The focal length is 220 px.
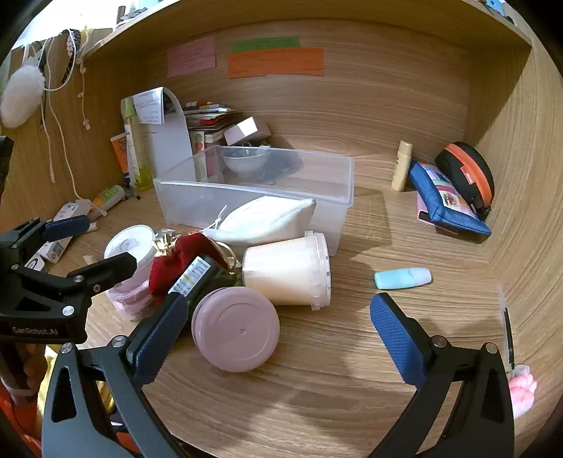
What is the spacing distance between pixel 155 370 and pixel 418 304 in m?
0.228

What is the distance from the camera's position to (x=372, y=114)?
1.157ft

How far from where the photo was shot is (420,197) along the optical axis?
12.88 inches

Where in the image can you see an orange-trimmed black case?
(464,176)

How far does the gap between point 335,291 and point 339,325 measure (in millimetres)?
39

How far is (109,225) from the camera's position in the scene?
1.024 feet

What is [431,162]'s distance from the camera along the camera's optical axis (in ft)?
1.178

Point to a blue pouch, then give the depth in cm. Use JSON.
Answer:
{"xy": [447, 200], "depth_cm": 24.1}

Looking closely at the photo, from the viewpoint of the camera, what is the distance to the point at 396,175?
0.369 metres

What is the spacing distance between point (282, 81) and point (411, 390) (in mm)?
509

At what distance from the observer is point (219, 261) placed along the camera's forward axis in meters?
0.184

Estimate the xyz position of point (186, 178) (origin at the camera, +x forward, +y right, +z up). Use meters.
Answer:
(0.321, -0.147, 0.090)

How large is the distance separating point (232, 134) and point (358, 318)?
381mm

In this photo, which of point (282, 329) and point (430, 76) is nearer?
point (282, 329)

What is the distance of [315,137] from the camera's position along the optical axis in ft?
1.368

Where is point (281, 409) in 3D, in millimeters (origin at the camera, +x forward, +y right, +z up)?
(119, 2, -125)

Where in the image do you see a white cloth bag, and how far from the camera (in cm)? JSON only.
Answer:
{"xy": [267, 219], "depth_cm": 19.0}

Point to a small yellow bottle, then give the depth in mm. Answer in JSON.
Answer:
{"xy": [402, 165], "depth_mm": 348}

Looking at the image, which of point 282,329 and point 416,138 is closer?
point 282,329

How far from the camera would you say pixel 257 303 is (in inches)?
5.51

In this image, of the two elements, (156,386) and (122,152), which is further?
(122,152)

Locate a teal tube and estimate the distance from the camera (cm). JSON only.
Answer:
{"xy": [403, 277], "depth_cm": 19.9}

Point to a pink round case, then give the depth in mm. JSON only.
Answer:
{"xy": [235, 328], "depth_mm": 129}
